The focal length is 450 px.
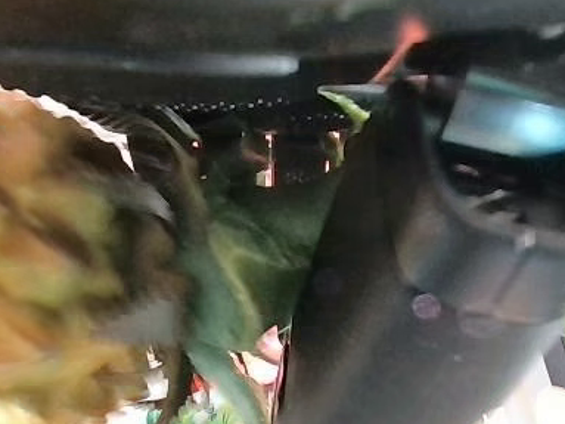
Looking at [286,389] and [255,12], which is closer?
[255,12]

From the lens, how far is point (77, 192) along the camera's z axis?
79 mm

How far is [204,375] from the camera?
0.297 feet

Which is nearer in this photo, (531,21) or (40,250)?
(531,21)

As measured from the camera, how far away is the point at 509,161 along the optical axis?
0.056 metres

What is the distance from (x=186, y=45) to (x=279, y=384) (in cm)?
6.6

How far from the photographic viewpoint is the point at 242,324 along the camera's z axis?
88 millimetres

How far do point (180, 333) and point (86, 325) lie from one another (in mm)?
18

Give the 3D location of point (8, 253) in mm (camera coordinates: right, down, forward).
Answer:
(-45, 7, 71)

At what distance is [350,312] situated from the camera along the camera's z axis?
6.5 centimetres

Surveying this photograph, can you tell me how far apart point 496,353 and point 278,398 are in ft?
0.150

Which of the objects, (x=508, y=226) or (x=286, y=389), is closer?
(x=508, y=226)

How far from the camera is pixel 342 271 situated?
6.7 cm

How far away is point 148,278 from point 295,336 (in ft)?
0.100

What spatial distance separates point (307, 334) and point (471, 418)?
29 millimetres

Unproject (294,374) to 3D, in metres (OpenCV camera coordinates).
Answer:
(0.002, 0.031, 0.082)

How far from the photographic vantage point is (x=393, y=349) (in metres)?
0.062

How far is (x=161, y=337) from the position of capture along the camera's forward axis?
8.5 centimetres

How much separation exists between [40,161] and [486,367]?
0.079 metres

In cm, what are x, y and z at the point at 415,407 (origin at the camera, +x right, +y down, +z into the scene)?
(2.1, 3.1, 6.8)

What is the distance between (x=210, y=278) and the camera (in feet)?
0.281
